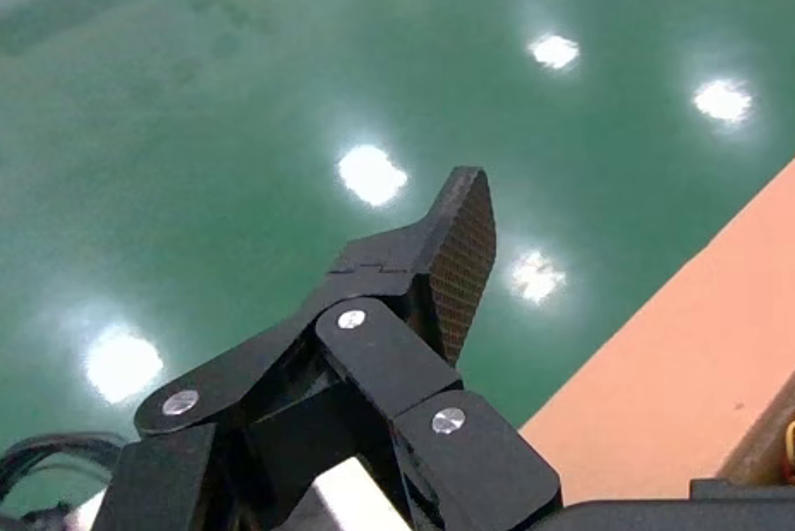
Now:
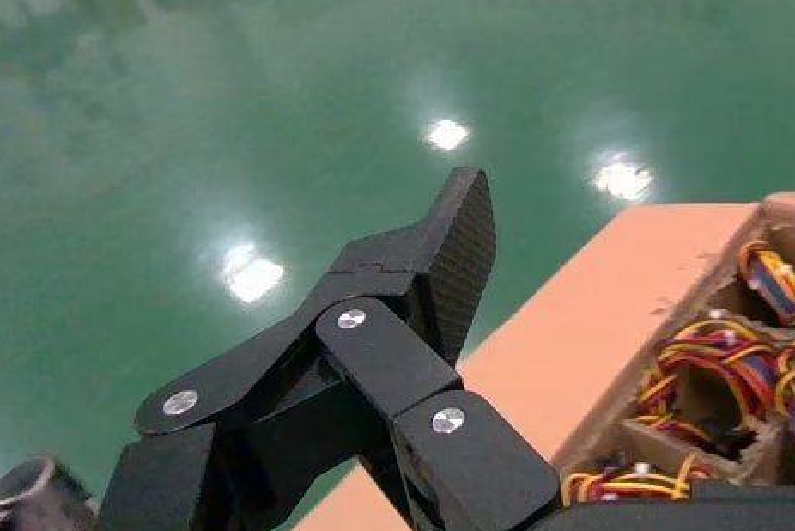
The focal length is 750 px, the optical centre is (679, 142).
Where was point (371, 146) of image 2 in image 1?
[493, 63]
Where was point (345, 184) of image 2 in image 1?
[470, 99]
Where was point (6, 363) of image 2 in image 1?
[179, 246]
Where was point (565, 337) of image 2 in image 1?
[765, 277]
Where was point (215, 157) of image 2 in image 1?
[349, 67]
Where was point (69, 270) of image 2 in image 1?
[226, 166]
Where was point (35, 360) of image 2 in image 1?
[203, 245]
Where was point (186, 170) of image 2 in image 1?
[323, 79]
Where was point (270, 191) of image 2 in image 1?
[400, 102]
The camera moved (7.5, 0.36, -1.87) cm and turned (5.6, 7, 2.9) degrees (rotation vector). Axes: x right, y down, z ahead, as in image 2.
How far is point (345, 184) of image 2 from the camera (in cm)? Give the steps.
Match in image 1: (470, 99)
Lens distortion: small
Corrected for the turn = (470, 99) rotated by (-5.6, -7, -2.9) degrees = (367, 186)
Disparity in x = 367 - 345 = 22 px
Pixels from centre = 367 - 679 = -312 px
Depth = (focal length * move right - pixels from centre * move ahead) / disparity = (750 * 7.5 - (-312) * (-1.87)) / 22 = (5625 - 583.44) / 22 = 5041.56 / 22 = 229.2 cm
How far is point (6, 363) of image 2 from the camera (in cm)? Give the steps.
Match in image 1: (179, 246)
Lens distortion: too large to triangulate
Estimated depth ≈ 179.5 cm
